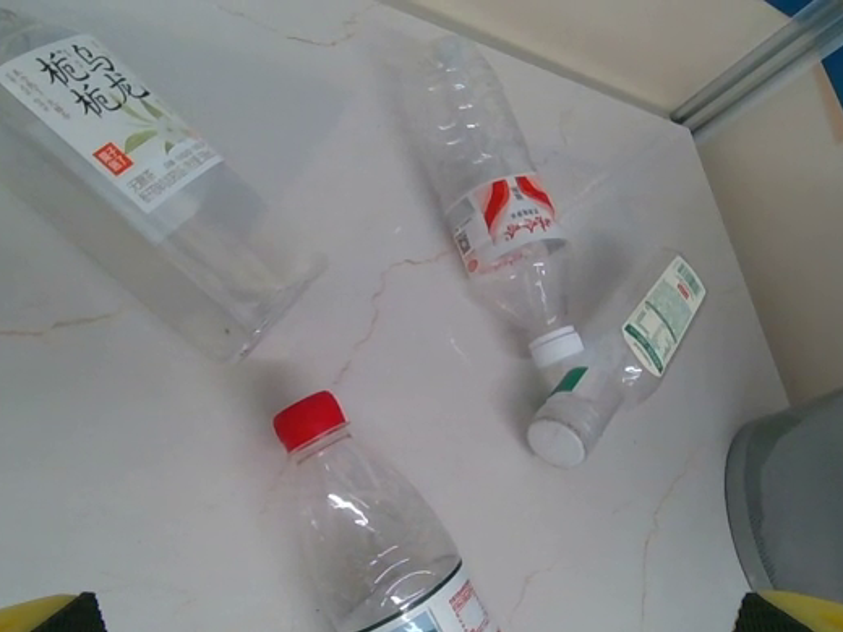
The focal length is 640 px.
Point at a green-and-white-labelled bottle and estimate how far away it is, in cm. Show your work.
Position in the image: (639, 341)
Opposite edges: (592, 343), (656, 388)
Apparent size = sqrt((656 - 592)^2 + (388 - 343)^2) = 78 px
Actual size: about 5.3 cm
Distance from the camera = focal length * actual size / apparent size = 640 * 5.3 / 78 = 43.5 cm
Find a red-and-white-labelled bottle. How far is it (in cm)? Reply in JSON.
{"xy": [493, 203], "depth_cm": 39.6}
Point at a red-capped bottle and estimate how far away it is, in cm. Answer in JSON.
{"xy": [404, 624], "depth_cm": 26.7}
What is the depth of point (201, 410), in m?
0.303
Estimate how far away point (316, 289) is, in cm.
36.4
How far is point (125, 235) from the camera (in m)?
0.276
